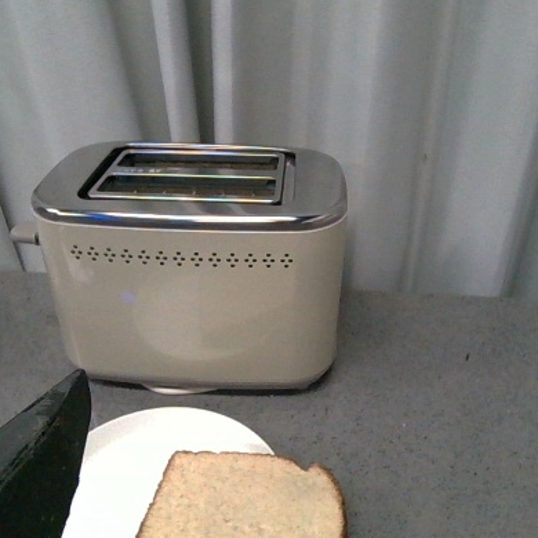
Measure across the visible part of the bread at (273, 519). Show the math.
Actual span ≈ 13.6 cm
Edge pixels: (144, 519), (345, 519)
Span in pixels = 345 - 144 = 201 px
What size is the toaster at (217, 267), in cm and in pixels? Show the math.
Actual span ≈ 23.5 cm
Edge pixels: (45, 261), (341, 272)
Span in pixels = √((341 - 45)² + (272 - 261)²) = 296 px
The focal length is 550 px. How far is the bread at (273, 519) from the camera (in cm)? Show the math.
Distance = focal length · actual span / span in pixels = 550 · 13.6 / 201 = 37.2 cm
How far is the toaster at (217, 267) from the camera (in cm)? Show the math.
Distance = focal length · actual span / span in pixels = 550 · 23.5 / 296 = 43.7 cm
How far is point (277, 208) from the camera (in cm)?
40.6
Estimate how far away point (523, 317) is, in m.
0.596
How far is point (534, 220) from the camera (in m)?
0.619
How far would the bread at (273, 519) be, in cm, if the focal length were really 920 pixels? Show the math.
Distance = focal length · actual span / span in pixels = 920 · 13.6 / 201 = 62.2 cm
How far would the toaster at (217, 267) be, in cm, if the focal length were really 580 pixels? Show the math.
Distance = focal length · actual span / span in pixels = 580 · 23.5 / 296 = 46.0 cm
